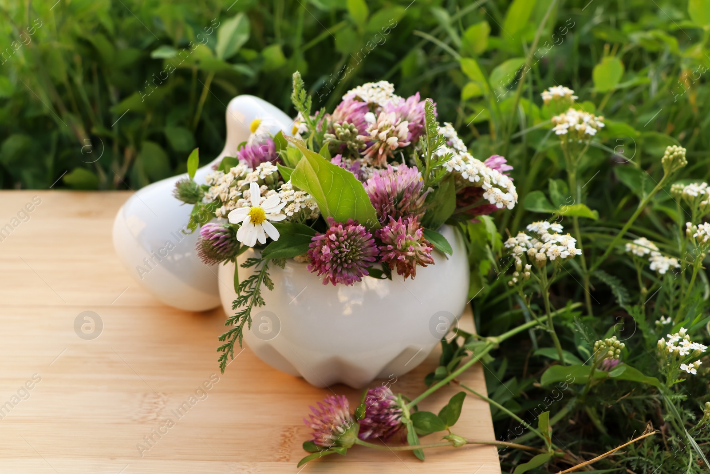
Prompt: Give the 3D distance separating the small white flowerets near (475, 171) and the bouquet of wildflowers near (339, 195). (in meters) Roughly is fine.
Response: Approx. 0.05 meters.

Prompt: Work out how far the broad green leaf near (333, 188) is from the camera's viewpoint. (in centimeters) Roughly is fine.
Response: Approx. 28 centimeters.

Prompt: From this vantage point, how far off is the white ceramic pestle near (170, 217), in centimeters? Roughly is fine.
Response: Approx. 35 centimeters.

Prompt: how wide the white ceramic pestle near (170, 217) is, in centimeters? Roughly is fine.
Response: Approx. 6 centimeters.

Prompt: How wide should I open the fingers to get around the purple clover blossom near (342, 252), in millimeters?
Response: Approx. 25 millimeters.

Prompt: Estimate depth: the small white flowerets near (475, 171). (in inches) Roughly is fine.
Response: Approx. 11 inches.

